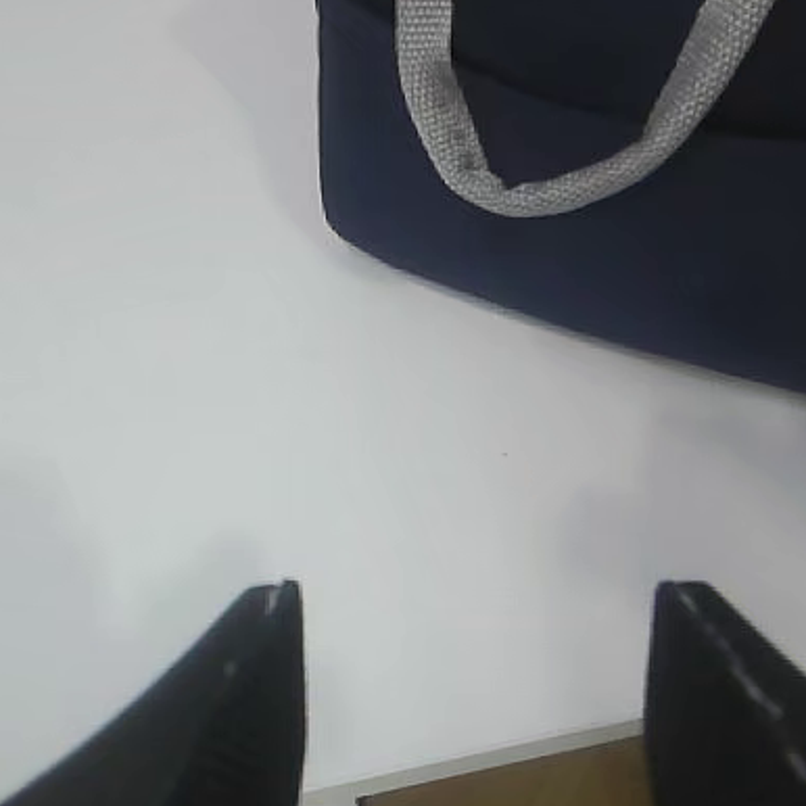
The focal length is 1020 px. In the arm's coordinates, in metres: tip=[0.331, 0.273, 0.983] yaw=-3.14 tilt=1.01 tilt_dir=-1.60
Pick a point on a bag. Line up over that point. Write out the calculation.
Bag: pixel (688, 230)
Where the gripper would land: below the image
Offset right in the image ≈ 0.066 m
Offset up in the image ≈ 0.170 m
Image right, in the arm's axes = (cos(yaw), sin(yaw)) = (cos(-3.14), sin(-3.14)) = (-1.000, -0.002)
Image up, in the arm's axes = (-sin(yaw), cos(yaw)) = (0.002, -1.000)
Move = offset right * image right + offset up * image up = 0.066 * (-1.000, -0.002) + 0.170 * (0.002, -1.000) = (-0.066, -0.170) m
Goal = tip + move = (0.331, 0.273) + (-0.066, -0.170) = (0.265, 0.103) m
Length of the move = sqrt((-0.066)^2 + (-0.170)^2) = 0.182 m
Lined up to begin with (within 0.02 m)? 0.182 >= 0.02, so no
